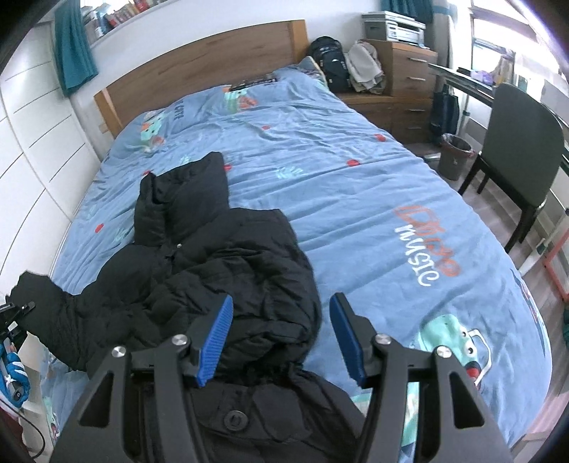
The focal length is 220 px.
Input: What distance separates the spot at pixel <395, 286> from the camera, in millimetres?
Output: About 327 millimetres from the camera.
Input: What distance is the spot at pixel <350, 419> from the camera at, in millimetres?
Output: It's 184 millimetres away.
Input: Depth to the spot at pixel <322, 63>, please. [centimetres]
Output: The camera is 103.1 centimetres from the spot at pixel <322, 63>.
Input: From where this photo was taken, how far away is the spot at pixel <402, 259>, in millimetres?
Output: I'd estimate 355 millimetres.
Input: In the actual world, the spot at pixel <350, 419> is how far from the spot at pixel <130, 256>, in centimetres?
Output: Just about 50.5 centimetres.
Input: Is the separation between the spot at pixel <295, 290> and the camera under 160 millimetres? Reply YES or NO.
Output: NO.
